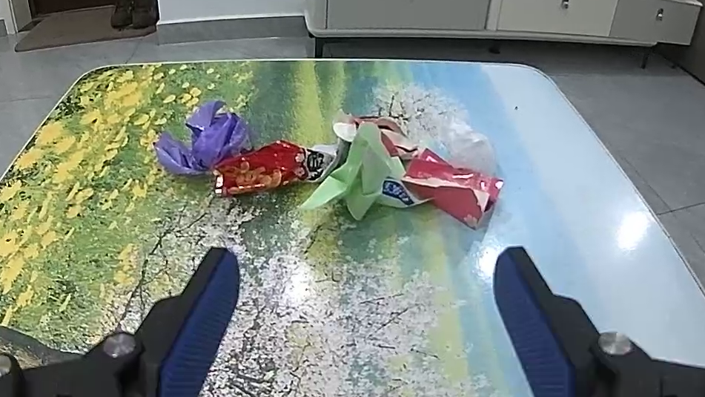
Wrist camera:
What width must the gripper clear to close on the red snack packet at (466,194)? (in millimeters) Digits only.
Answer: 33
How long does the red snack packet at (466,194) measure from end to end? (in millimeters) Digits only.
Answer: 68
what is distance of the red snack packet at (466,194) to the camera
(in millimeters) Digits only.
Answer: 309
